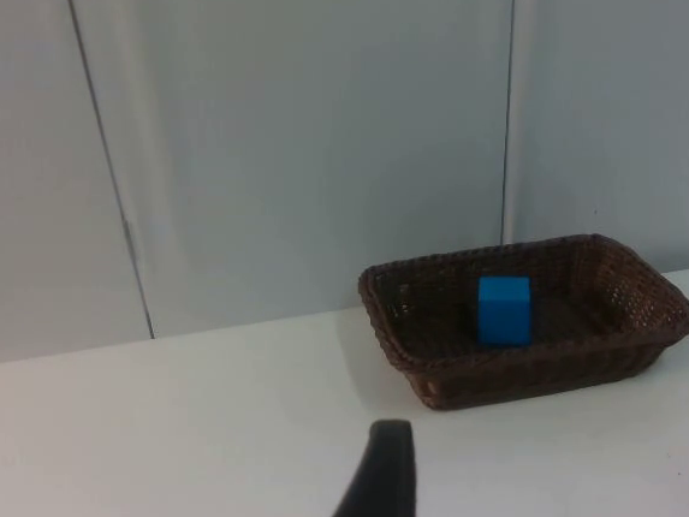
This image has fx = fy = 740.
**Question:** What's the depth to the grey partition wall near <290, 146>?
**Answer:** Looks like 72.6 cm.

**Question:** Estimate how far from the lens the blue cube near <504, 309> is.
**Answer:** Roughly 70.1 cm.

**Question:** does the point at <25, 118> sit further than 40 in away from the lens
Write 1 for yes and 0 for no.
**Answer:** 0

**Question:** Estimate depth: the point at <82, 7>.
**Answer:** The point at <82, 7> sits about 63.0 cm away.

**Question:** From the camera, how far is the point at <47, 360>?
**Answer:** 78.3 cm from the camera.

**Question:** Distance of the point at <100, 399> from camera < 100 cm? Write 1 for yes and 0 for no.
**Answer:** 1

